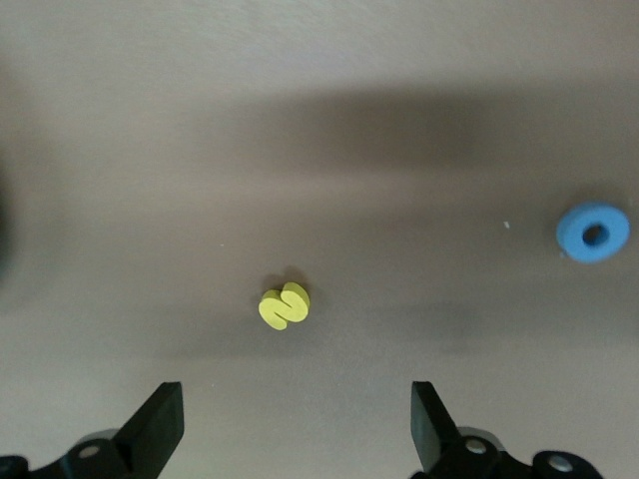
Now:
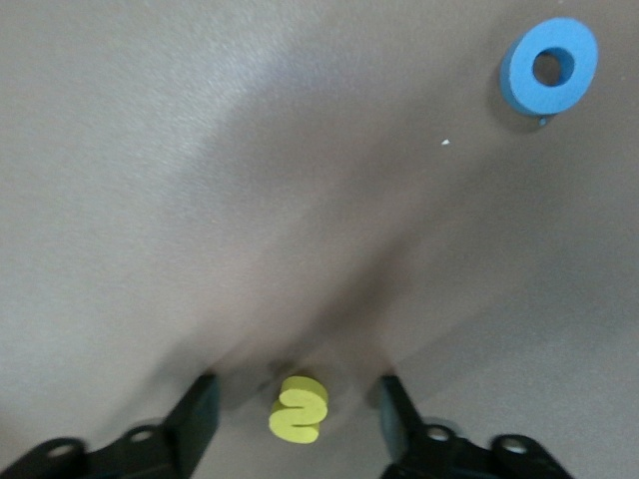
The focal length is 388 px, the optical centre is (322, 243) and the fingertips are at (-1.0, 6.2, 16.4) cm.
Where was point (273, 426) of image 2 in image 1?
[261, 305]
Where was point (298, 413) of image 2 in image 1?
[284, 308]
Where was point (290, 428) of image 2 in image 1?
[271, 313]
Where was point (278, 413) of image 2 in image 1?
[271, 300]
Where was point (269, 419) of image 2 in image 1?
[261, 299]
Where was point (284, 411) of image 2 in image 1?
[276, 301]
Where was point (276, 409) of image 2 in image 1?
[271, 296]
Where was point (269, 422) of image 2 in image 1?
[260, 301]
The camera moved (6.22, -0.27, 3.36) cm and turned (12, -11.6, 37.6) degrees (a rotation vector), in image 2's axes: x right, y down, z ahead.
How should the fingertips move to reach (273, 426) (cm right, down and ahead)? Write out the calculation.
Match in image 1: (261, 305)
Lens distortion: small
Corrected for the turn = (261, 305) rotated by (-12, 11.6, -37.6) degrees = (414, 388)
Parallax in x = 414 - 273 = 141 px
Pixels from centre = 414 - 322 = 92 px
Depth = (focal length · move right - pixels from centre · move ahead) / parallax = (388 · 6.22 - 92 · 3.36) / 141 = (2413.36 - 309.12) / 141 = 2104.24 / 141 = 14.9 cm
Right of the camera = (x - centre x) · depth / focal length = (273 - 322) · 14.9 / 388 = -1.9 cm
Down from the camera = (y - centre y) · depth / focal length = (426 - 243) · 14.9 / 388 = 7.0 cm
Offset = (right, down, depth) - fingertips = (-1.9, 7.0, 14.9) - (-1.0, 6.2, 16.4) = (-0.9, 0.8, -1.5) cm
Between the fingers? yes
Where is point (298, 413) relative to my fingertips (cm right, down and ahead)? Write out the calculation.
Match in image 1: (284, 308)
Lens distortion: small
Corrected for the turn = (284, 308) rotated by (-12, 11.6, -37.6) degrees = (436, 376)
Parallax in x = 436 - 298 = 138 px
Pixels from centre = 436 - 322 = 114 px
Depth = (focal length · move right - pixels from centre · move ahead) / parallax = (388 · 6.22 - 114 · 3.36) / 138 = (2413.36 - 383.04) / 138 = 2030.32 / 138 = 14.7 cm
Right of the camera = (x - centre x) · depth / focal length = (298 - 322) · 14.7 / 388 = -0.9 cm
Down from the camera = (y - centre y) · depth / focal length = (413 - 243) · 14.7 / 388 = 6.4 cm
Offset = (right, down, depth) - fingertips = (-0.9, 6.4, 14.7) - (-1.0, 6.2, 16.4) = (0.1, 0.2, -1.7) cm
Between the fingers? yes
